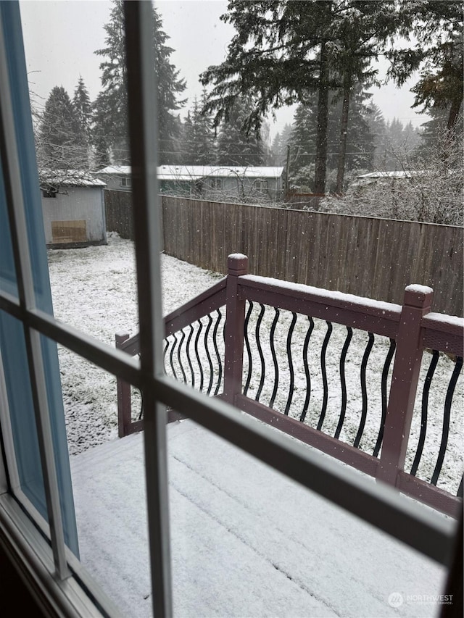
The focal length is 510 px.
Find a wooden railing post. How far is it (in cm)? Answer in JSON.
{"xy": [404, 382], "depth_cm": 259.2}
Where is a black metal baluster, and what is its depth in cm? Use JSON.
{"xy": [425, 411], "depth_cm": 264.9}
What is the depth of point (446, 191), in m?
3.706
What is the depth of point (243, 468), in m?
2.714
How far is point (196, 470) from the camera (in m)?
2.669
